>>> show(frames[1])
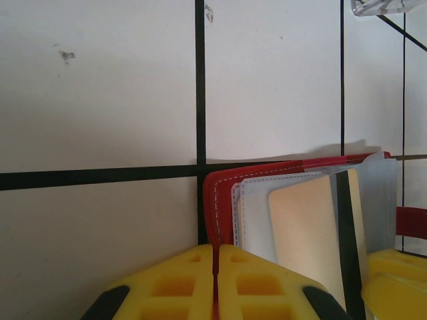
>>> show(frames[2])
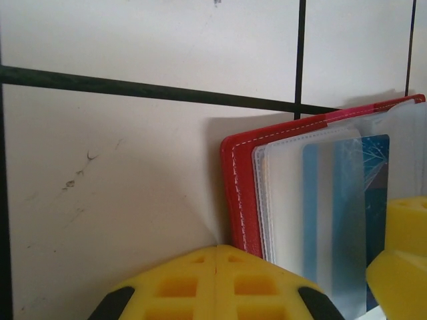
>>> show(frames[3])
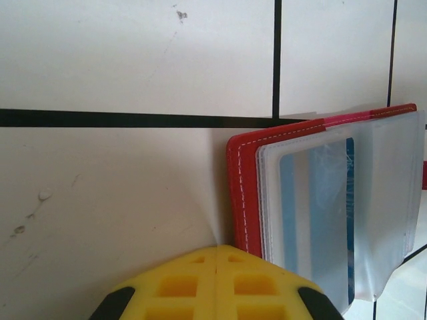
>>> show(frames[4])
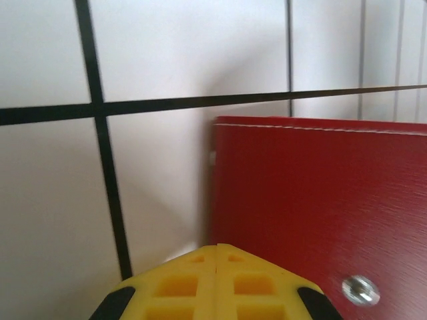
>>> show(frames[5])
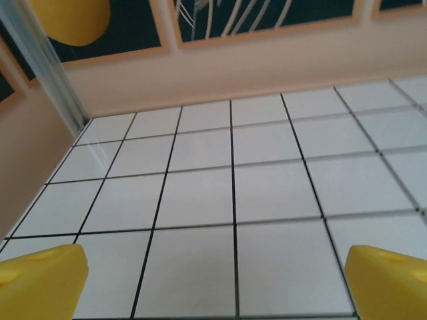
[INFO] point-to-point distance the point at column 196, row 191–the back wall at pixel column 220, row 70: 287 millimetres
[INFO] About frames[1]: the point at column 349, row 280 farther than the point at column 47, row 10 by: 65 millimetres
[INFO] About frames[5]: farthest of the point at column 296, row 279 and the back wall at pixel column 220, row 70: The back wall at pixel column 220, row 70
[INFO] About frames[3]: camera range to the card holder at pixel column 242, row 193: 87 millimetres
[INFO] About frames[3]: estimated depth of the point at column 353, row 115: 129 millimetres
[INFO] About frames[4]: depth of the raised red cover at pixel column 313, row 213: 87 millimetres
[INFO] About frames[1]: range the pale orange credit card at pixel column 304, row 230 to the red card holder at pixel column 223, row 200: 43 millimetres
